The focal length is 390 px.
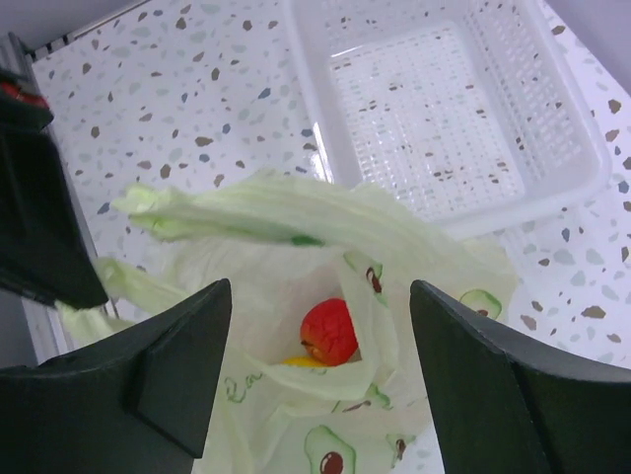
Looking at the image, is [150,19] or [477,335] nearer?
[477,335]

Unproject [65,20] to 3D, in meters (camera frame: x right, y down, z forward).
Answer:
(-0.423, -0.366, 0.630)

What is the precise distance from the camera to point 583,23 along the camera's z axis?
0.503 metres

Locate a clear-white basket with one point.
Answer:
(454, 110)

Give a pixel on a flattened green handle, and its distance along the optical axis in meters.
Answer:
(247,211), 0.198 meters

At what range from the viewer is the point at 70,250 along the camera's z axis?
0.168 metres

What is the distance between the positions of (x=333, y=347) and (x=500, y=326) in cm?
30.9

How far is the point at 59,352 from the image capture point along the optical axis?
19.18 inches

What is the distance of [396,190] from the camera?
48.3 cm

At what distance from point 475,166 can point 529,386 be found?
457 mm

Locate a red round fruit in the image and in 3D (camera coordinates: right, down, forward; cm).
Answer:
(327,331), at (0.5, 9.0, 39.7)

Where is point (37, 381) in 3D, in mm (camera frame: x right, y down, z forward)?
(-36, 18, 49)

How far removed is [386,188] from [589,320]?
0.892 ft

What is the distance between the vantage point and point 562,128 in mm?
399

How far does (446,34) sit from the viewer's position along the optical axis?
0.525 m

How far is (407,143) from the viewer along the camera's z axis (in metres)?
0.496

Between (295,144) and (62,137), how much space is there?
35.3 cm

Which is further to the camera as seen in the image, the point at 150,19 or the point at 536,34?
the point at 150,19

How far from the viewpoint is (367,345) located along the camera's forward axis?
0.260 metres

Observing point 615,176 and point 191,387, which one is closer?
point 191,387
